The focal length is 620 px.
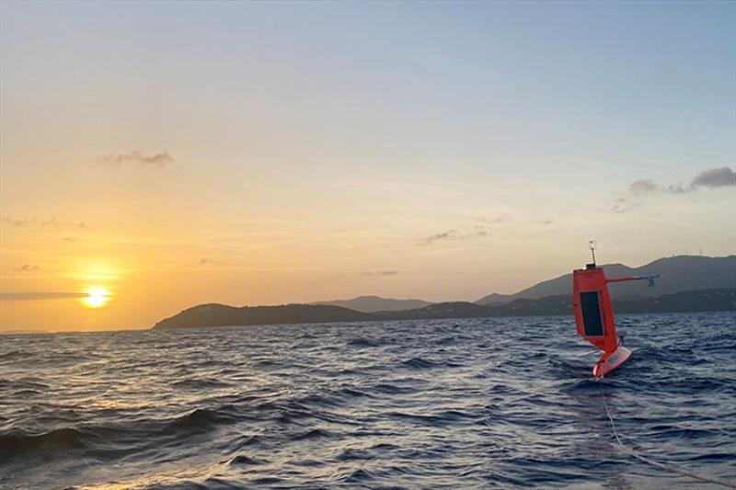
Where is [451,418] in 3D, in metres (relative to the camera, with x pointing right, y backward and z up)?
(2.38, -17.69, -4.96)

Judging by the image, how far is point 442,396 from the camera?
2220 cm

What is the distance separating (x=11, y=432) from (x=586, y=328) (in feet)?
77.9

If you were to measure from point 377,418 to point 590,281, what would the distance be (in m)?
14.7

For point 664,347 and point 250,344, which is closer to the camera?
point 664,347

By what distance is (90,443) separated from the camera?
1544 centimetres

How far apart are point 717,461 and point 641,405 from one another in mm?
7769

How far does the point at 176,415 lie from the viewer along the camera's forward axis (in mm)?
18906

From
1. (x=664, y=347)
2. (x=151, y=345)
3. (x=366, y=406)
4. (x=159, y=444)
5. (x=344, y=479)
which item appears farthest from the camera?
(x=151, y=345)

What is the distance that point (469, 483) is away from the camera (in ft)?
36.6

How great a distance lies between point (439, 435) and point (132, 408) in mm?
10766

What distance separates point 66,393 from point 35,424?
7979 mm

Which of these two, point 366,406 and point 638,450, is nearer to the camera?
point 638,450

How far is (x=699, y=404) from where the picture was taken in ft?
63.2

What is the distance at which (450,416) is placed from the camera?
708 inches

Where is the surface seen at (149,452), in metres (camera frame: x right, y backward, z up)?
(-5.14, -14.57, -4.89)

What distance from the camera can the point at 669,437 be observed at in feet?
48.5

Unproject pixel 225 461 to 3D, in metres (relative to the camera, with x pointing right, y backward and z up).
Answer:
(-3.04, -13.27, -4.65)

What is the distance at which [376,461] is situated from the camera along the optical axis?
42.3 feet

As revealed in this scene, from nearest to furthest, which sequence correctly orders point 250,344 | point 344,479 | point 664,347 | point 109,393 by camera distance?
point 344,479 → point 109,393 → point 664,347 → point 250,344

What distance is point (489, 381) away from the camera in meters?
26.7

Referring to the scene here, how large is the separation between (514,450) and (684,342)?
136 ft
